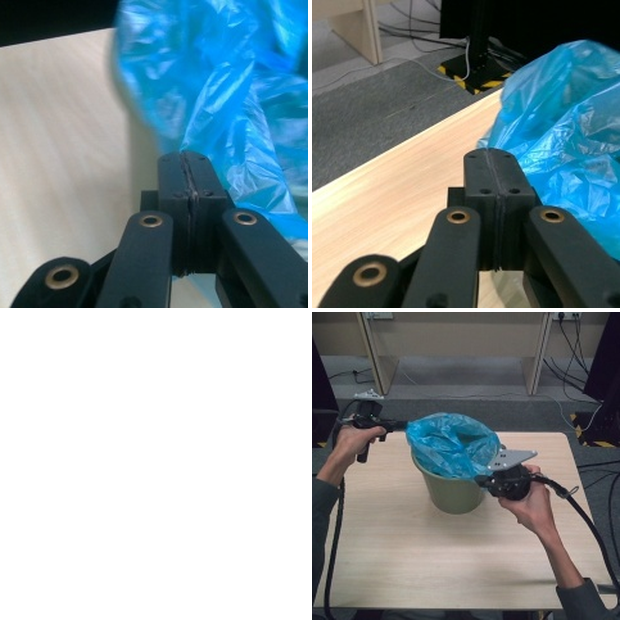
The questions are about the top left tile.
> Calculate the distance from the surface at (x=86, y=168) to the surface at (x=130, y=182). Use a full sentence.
Between the surface at (x=86, y=168) and the surface at (x=130, y=182), the distance is 5.9 cm.
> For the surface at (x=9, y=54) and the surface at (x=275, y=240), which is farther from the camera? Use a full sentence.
Comparing the surface at (x=9, y=54) with the surface at (x=275, y=240), the object at greater depth is the surface at (x=9, y=54).
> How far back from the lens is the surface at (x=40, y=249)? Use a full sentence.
The camera sees the surface at (x=40, y=249) at a depth of 28.6 cm.
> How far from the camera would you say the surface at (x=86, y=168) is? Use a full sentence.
Along the camera's viewing axis, the surface at (x=86, y=168) is 35.3 cm out.
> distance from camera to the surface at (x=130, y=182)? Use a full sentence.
The camera's distance to the surface at (x=130, y=182) comes out to 34.5 cm.
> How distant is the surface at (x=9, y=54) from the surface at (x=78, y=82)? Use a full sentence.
The straight-line distance between the surface at (x=78, y=82) and the surface at (x=9, y=54) is 13.8 cm.
